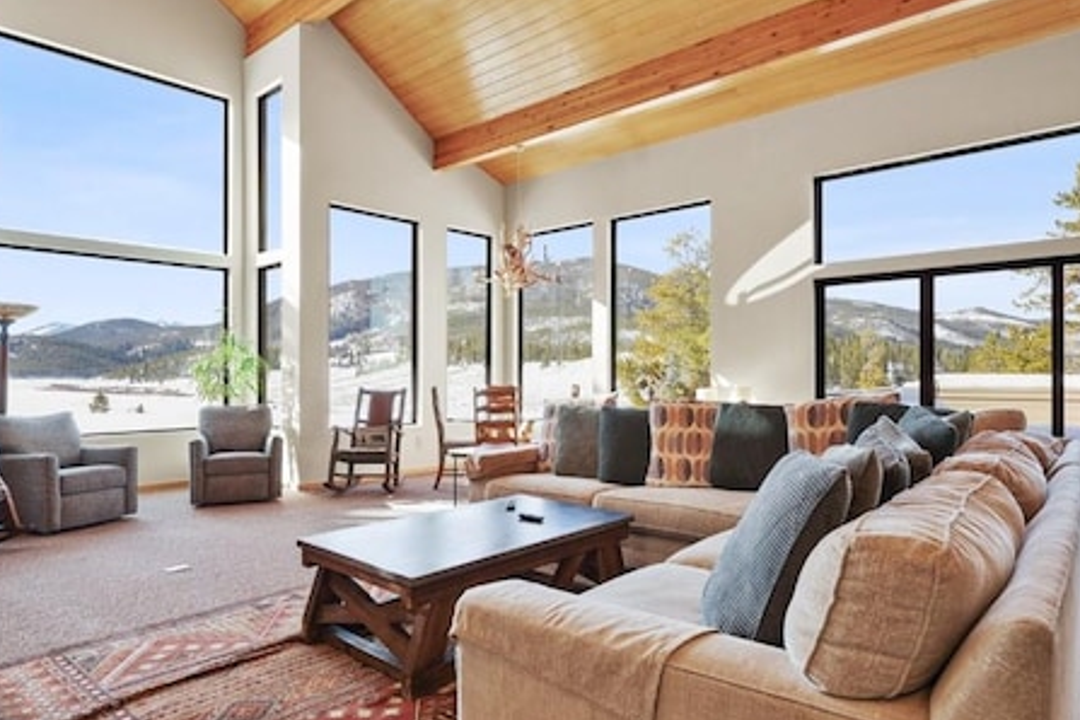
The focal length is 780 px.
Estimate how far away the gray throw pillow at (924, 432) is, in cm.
327.8
